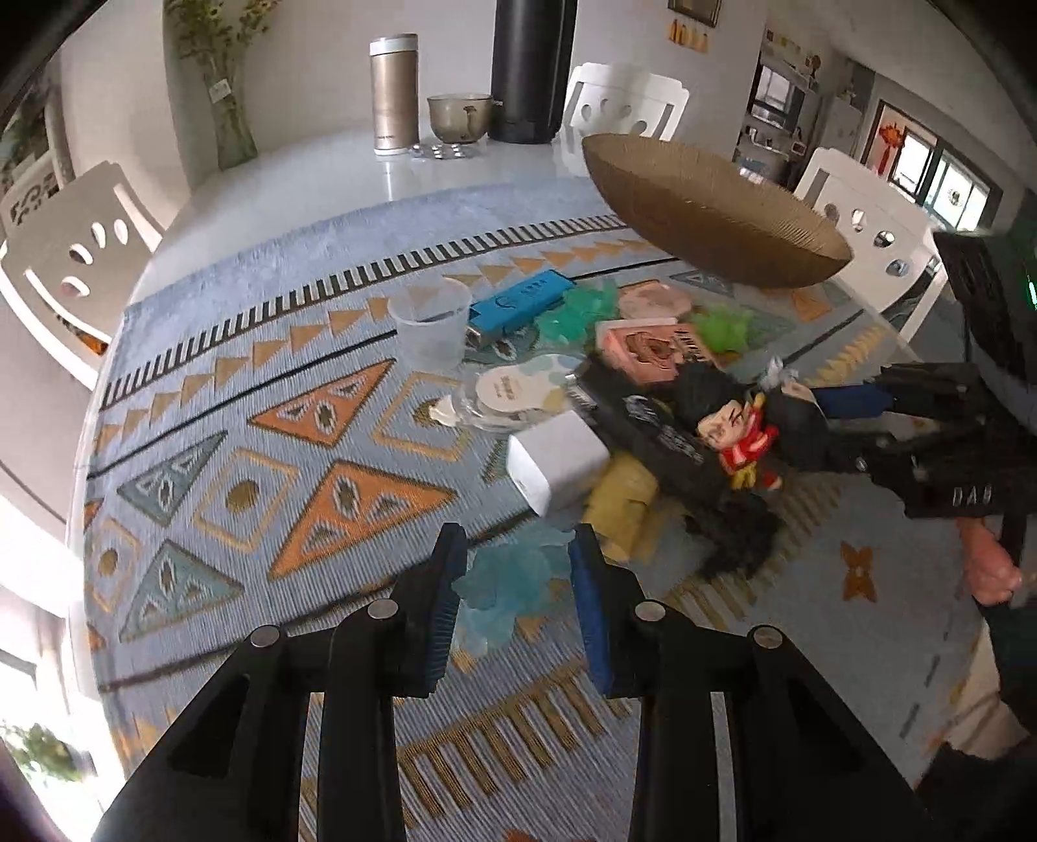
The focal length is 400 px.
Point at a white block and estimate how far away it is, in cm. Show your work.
Location: (558, 462)
Edge pixels: (517, 489), (593, 434)
Apparent size = √((593 - 517)² + (489 - 434)²) = 94 px
Real size ≈ 3.5 cm
Distance from the camera = focal length × real size / apparent size = 400 × 3.5 / 94 = 14.9 cm
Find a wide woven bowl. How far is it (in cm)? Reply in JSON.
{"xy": [707, 208], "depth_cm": 19.6}
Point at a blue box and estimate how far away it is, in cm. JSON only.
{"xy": [522, 298], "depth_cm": 21.8}
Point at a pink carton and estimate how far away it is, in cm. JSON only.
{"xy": [652, 344], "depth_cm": 19.2}
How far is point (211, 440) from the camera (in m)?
0.162
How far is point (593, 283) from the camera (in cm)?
25.6
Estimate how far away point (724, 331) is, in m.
0.213
